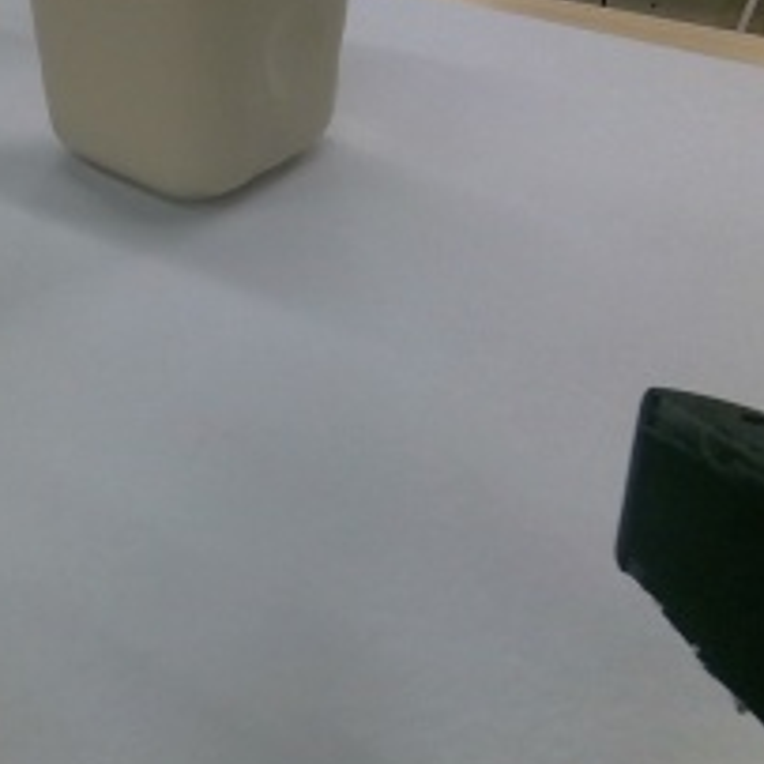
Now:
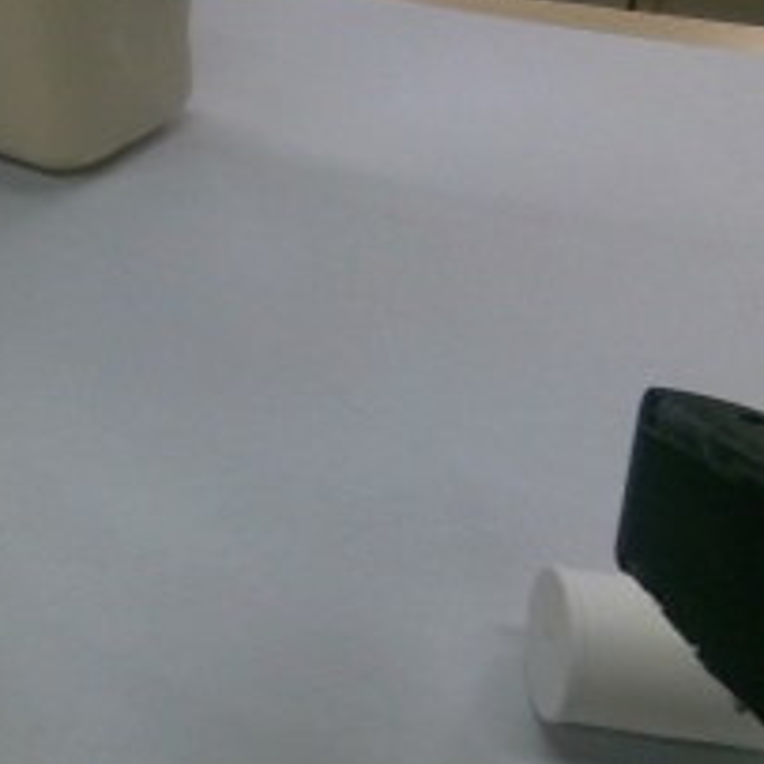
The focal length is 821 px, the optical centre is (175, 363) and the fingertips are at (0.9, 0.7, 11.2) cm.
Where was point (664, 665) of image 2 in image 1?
out of view
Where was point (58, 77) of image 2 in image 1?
[199, 99]
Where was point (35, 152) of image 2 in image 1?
[161, 177]
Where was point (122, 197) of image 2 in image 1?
[251, 230]
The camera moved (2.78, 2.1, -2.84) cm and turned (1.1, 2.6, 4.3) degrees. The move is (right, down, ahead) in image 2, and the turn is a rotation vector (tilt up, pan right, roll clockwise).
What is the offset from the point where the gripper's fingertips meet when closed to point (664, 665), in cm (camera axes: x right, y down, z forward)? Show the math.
Match in image 1: out of view, so can't triangulate
Estimated depth ≈ 12.3 cm
Right of the camera = (x - centre x) · depth / focal length = (664 - 175) · 12.3 / 821 = 7.3 cm
Down from the camera = (y - centre y) · depth / focal length = (665 - 363) · 12.3 / 821 = 4.5 cm
Offset = (right, down, depth) - fingertips = (7.3, 4.5, 12.3) - (0.9, 0.7, 11.2) = (6.4, 3.8, 1.1) cm
Is that point where the fingertips would close? no
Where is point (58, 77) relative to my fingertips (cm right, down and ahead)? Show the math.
Match in image 1: (199, 99)
Lens distortion: small
With the camera's turn undone = (199, 99) rotated by (-1.1, -2.6, -4.3) degrees = (143, 117)
Parallax in x = 143 - 58 = 85 px
Pixels from centre = 143 - 175 = -32 px
Depth = (focal length · move right - pixels from centre · move ahead) / parallax = (821 · 2.78 - (-32) · (-2.84)) / 85 = (2282.38 - 90.88) / 85 = 2191.5 / 85 = 25.8 cm
Right of the camera = (x - centre x) · depth / focal length = (58 - 175) · 25.8 / 821 = -3.7 cm
Down from the camera = (y - centre y) · depth / focal length = (77 - 363) · 25.8 / 821 = -9.0 cm
Offset = (right, down, depth) - fingertips = (-3.7, -9.0, 25.8) - (0.9, 0.7, 11.2) = (-4.6, -9.7, 14.6) cm
Is that point where the fingertips would close? no
